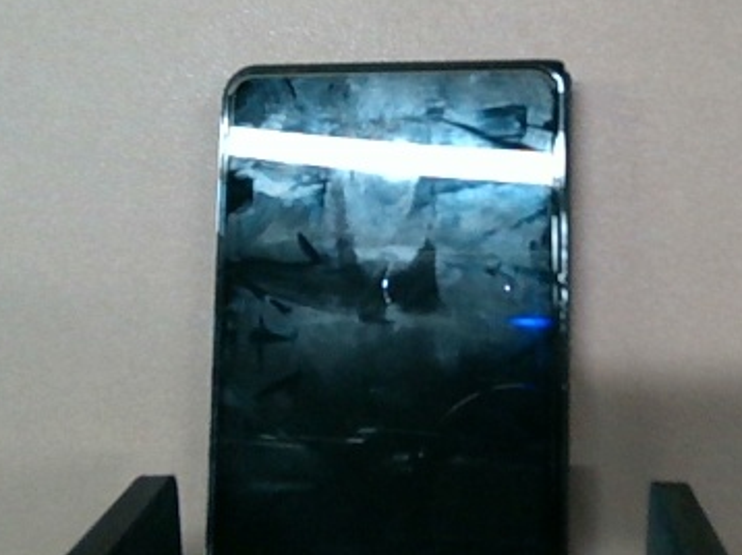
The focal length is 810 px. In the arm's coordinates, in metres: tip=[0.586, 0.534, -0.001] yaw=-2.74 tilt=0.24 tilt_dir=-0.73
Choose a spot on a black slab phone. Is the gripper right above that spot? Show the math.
Black slab phone: at (388, 529)
Where the gripper would land: (420, 502)
Error right in the picture ≈ -0.005 m
Error up in the picture ≈ -0.003 m
Picture right, in the arm's axes = (cos(yaw), sin(yaw)) = (cos(-2.74), sin(-2.74)) = (-0.920, -0.391)
Picture up, in the arm's axes = (-sin(yaw), cos(yaw)) = (0.391, -0.920)
Move = error right × picture right + error up × picture up = -0.005 × (-0.920, -0.391) + (-0.003) × (0.391, -0.920) = (0.003, 0.005) m
New position = tip + move = (0.586, 0.534) + (0.003, 0.005) = (0.589, 0.539) m
Distance to move = √(0.003² + 0.005²) = 0.006 m
Lined up (within 0.02 m)? 0.006 < 0.02, so yes
